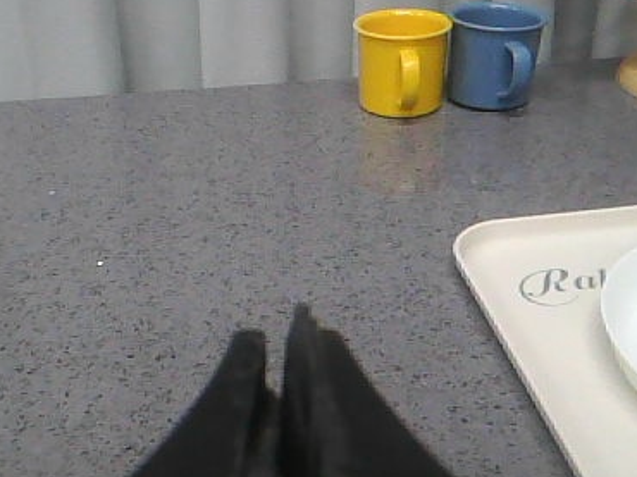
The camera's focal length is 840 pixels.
The estimated depth of the spot at (x=105, y=455) from the camera is three hundred fifty-three millimetres.
Between the spot at (x=296, y=78) and the spot at (x=393, y=85), the greater distance from the camera belongs to the spot at (x=296, y=78).
As far as I can tell, the spot at (x=212, y=19) is seven hundred millimetres from the camera.
Measured from the camera, the closer of the spot at (x=210, y=121) and the spot at (x=169, y=348) is the spot at (x=169, y=348).
The spot at (x=551, y=11) lies at roughly seven hundred forty-four millimetres from the camera.
The spot at (x=212, y=19) and the spot at (x=296, y=78) are ninety-four millimetres apart.
Straight-line distance, the spot at (x=105, y=455) to the spot at (x=169, y=348): seventy-two millimetres.
The real-world distance between the spot at (x=551, y=11) and the spot at (x=210, y=121) is approximately three hundred twenty millimetres.
